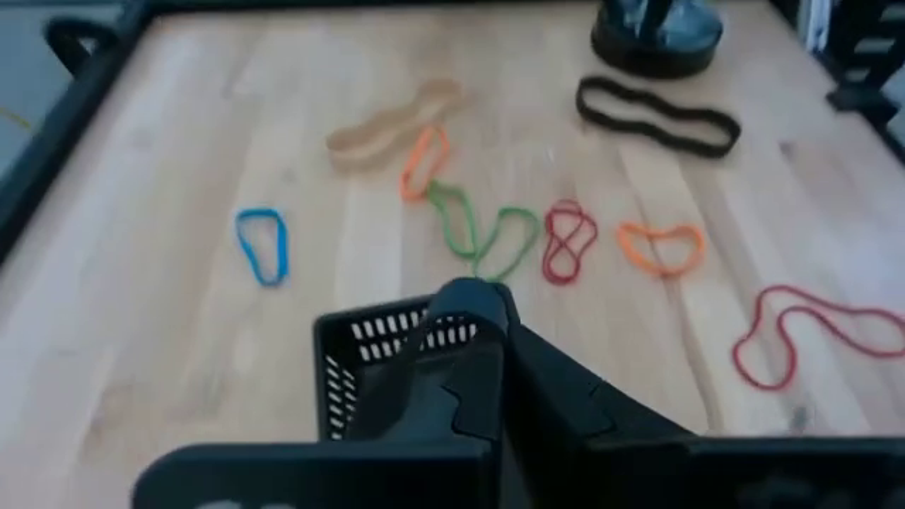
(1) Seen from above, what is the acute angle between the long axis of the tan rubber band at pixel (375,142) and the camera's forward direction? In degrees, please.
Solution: 48
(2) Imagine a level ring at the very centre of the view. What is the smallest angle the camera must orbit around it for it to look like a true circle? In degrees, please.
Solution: 34
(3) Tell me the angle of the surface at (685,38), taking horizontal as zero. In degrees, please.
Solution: 2
